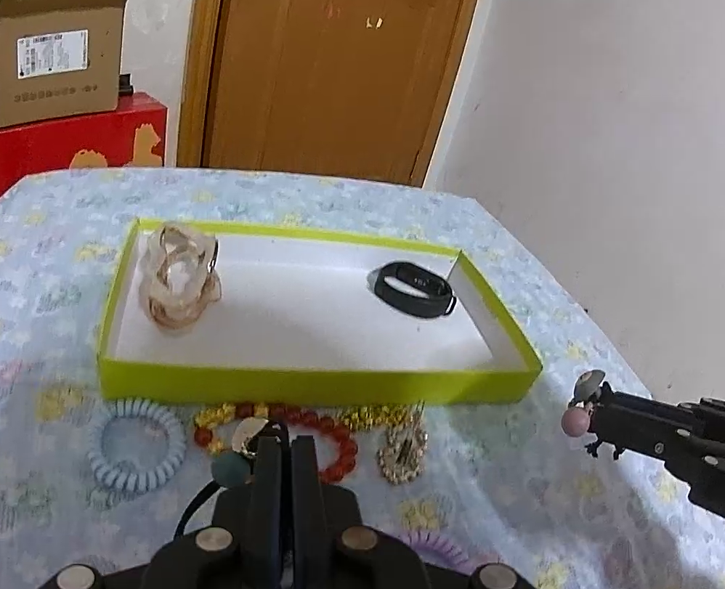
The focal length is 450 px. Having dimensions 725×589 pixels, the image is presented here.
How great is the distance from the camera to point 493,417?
284mm

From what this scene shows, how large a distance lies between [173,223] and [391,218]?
0.261 m

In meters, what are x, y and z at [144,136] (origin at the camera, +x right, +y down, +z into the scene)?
(-0.411, -0.320, 0.759)

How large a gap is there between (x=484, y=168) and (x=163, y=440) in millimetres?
1489

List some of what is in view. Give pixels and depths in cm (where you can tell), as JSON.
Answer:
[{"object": "beige scrunchie", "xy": [181, 285], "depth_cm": 25.3}, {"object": "black band", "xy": [415, 287]}, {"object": "tray", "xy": [319, 376], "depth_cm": 23.3}, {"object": "round charm", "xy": [248, 439]}]

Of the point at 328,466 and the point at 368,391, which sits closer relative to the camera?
the point at 328,466

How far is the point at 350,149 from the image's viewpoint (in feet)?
4.280

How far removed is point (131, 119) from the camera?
718 millimetres

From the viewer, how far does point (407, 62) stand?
1242mm

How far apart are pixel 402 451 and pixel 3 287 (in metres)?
0.295

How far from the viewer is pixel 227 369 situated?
0.214 m

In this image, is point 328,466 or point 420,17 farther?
point 420,17

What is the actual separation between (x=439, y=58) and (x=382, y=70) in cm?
25.8

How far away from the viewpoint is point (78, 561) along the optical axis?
0.135m

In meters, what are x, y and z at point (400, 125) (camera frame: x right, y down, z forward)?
(0.138, -0.547, 1.380)

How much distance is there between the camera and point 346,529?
0.254 feet

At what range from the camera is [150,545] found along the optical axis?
0.507 ft

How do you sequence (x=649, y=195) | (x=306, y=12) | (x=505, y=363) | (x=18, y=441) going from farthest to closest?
(x=649, y=195), (x=306, y=12), (x=505, y=363), (x=18, y=441)
